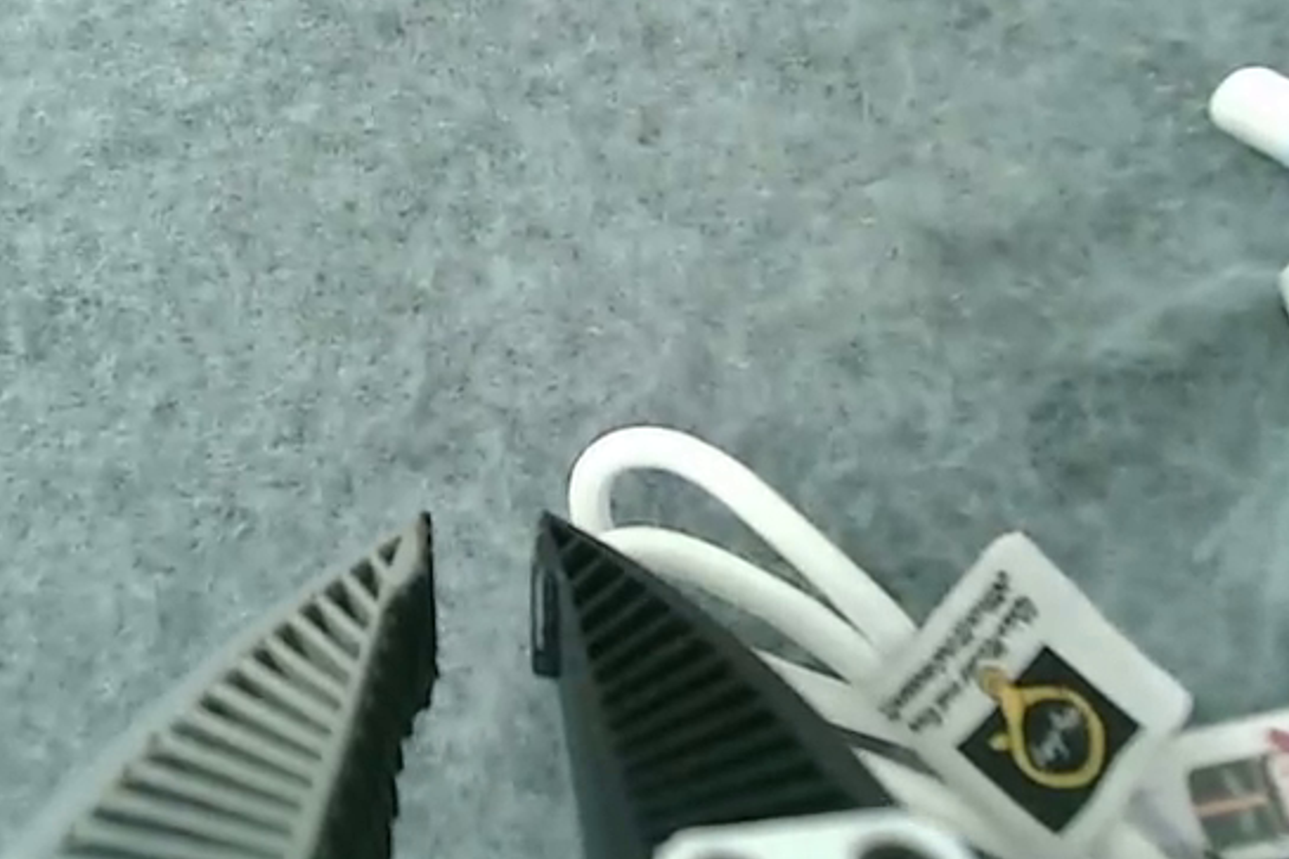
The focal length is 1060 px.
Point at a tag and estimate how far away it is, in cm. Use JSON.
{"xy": [1039, 713], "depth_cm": 13.3}
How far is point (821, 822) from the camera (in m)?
0.08
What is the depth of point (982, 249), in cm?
18.1
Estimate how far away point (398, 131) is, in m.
0.21
